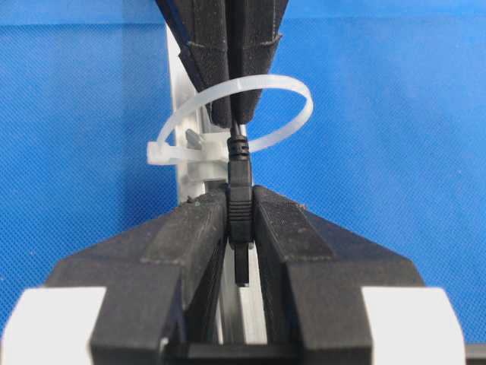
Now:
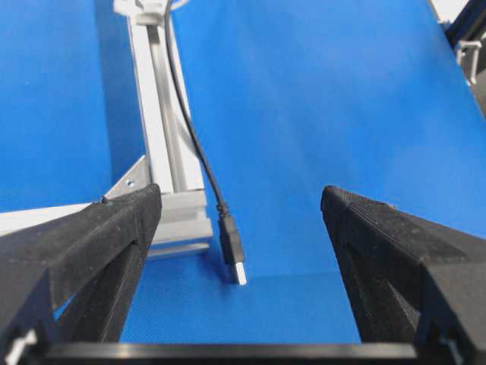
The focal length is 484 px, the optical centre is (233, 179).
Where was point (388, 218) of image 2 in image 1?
on the gripper
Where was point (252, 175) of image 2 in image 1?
out of view
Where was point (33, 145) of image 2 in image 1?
out of view
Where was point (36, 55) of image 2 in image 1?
[30, 215]
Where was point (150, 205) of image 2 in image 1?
on the gripper
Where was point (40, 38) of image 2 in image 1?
[39, 178]
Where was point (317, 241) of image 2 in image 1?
out of view
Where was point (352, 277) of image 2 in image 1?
on the gripper
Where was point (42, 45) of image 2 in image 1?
[42, 191]
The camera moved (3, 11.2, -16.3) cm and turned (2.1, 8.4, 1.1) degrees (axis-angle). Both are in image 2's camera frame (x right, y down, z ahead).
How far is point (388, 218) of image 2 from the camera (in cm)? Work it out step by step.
In image 1: it moves with the camera, so can't triangulate
Depth ≈ 11.1 cm
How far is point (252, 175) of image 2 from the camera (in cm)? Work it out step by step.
In image 1: out of view, so can't triangulate
Depth ≈ 33.3 cm
